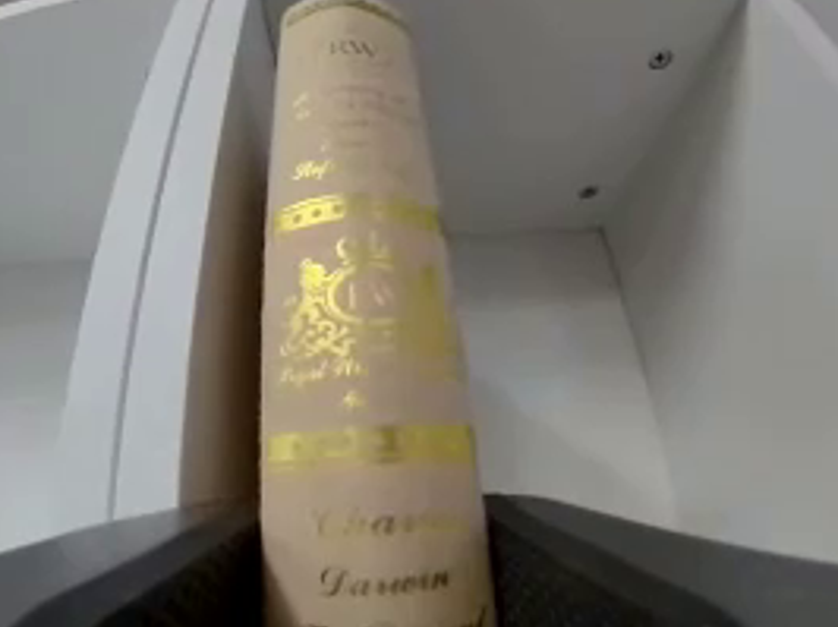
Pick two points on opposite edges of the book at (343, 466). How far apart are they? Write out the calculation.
Actual size ≈ 4.5 cm
Edges: (260, 473), (477, 457)
Apparent size = √((477 − 260)² + (473 − 457)²) = 218 px
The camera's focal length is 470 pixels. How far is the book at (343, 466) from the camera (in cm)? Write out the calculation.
Depth = focal length × actual size / apparent size = 470 × 4.5 / 218 = 9.7 cm
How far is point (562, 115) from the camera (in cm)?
29.8
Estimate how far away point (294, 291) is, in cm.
10.2
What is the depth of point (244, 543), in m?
0.084
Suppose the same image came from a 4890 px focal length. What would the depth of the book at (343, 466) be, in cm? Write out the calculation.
Depth = focal length × actual size / apparent size = 4890 × 4.5 / 218 = 100.9 cm
